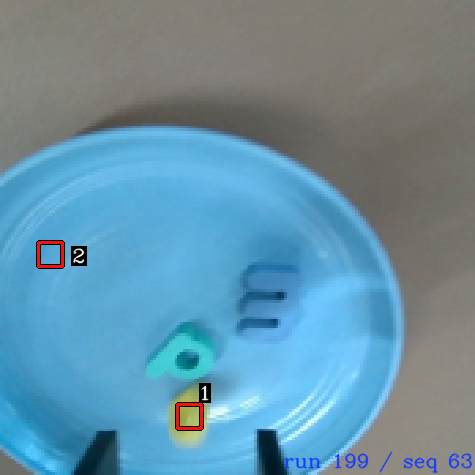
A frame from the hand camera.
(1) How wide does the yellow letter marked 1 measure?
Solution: 2.0 centimetres
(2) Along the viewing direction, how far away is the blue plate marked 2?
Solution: 18.6 centimetres
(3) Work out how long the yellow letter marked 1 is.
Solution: 3.1 centimetres
